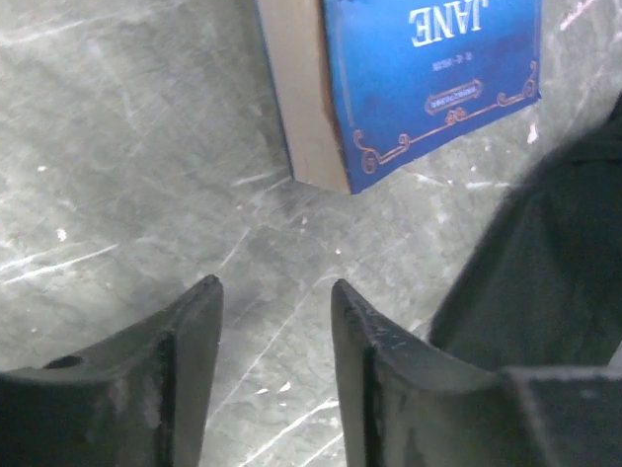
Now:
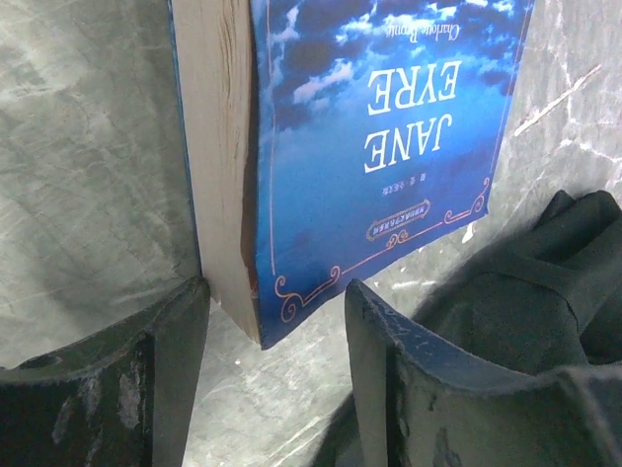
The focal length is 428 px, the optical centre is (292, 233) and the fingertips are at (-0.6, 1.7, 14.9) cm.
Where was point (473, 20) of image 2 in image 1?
out of view
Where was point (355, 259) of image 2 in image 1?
[420, 130]
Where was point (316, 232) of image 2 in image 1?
[381, 97]
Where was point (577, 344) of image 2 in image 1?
out of view
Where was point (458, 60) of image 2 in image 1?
out of view
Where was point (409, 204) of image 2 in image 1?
[460, 82]
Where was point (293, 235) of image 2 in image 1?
[363, 95]
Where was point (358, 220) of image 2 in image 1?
[415, 92]
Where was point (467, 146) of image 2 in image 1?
[507, 28]
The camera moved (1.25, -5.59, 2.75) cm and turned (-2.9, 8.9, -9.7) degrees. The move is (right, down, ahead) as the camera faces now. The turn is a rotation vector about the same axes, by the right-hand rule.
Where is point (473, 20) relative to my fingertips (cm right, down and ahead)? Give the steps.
Same point in image 1: out of view, so can't triangulate
Depth by eye ≈ 14.8 cm
Right of the camera = (x - centre x) · depth / focal length = (473 - 292) · 14.8 / 428 = 6.3 cm
Down from the camera = (y - centre y) · depth / focal length = (20 - 233) · 14.8 / 428 = -7.4 cm
From the fingertips = (right, down, depth) - fingertips = (6.3, -7.4, 14.8) - (-0.6, 1.7, 14.9) = (6.9, -9.1, -0.1) cm
Between the fingers? no
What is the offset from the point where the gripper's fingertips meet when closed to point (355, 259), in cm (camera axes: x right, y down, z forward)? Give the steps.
Same point in image 1: (420, 130)
Lens distortion: small
With the camera's turn undone = (420, 130) rotated by (2.9, -8.9, 9.7) degrees = (368, 128)
Parallax in y = 128 - 259 = -131 px
Pixels from centre = 128 - 233 = -105 px
Depth = (focal length · move down - pixels from centre · move ahead) / parallax = (428 · (-5.59) - (-105) · 2.75) / (-131) = (-2392.52 - (-288.75)) / (-131) = -2103.77 / (-131) = 16.1 cm
Right of the camera = (x - centre x) · depth / focal length = (355 - 292) · 16.1 / 428 = 2.4 cm
Down from the camera = (y - centre y) · depth / focal length = (259 - 233) · 16.1 / 428 = 1.0 cm
From the fingertips = (right, down, depth) - fingertips = (2.4, 1.0, 16.1) - (-0.6, 1.7, 14.9) = (3.0, -0.7, 1.2) cm
Between the fingers? maybe
